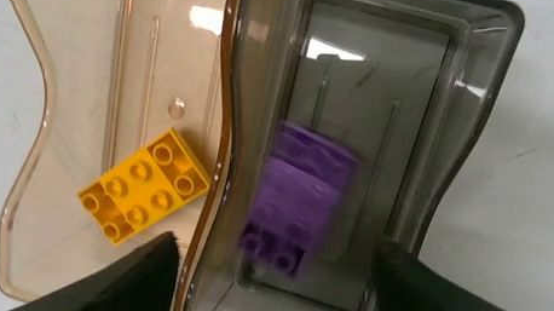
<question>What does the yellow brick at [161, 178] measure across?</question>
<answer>31 mm wide.</answer>
